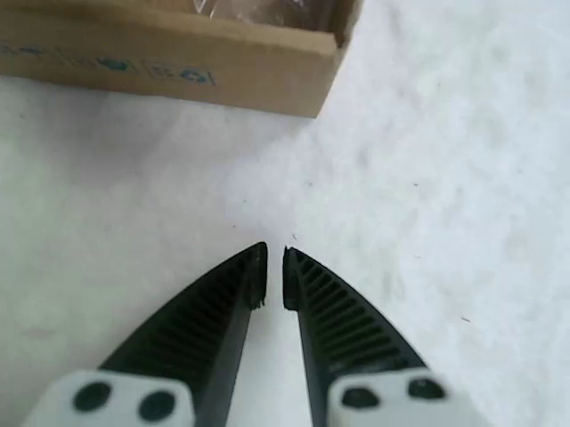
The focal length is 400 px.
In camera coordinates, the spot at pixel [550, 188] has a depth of 14.8 cm.
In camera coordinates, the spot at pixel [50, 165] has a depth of 14.8 cm.
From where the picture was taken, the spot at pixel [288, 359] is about 14.3 cm away.
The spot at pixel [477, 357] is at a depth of 14.4 cm.
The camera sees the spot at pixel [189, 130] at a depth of 14.8 cm.
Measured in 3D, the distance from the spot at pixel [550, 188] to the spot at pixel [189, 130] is 13.5 cm.
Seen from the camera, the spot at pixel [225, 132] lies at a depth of 15.1 cm.
